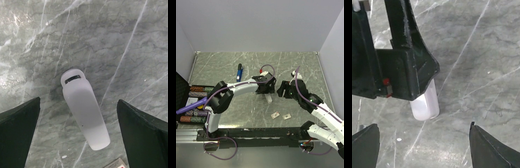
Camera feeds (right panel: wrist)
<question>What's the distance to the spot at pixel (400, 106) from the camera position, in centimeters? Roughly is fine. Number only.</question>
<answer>34</answer>
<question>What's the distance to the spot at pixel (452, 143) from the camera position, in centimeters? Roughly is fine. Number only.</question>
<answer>31</answer>
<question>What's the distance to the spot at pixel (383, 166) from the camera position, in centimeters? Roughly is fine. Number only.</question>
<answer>35</answer>
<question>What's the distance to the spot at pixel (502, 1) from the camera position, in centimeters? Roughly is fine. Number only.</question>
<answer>31</answer>
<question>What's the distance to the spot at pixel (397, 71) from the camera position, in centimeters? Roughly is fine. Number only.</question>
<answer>21</answer>
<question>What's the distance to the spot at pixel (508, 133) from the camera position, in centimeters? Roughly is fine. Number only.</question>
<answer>29</answer>
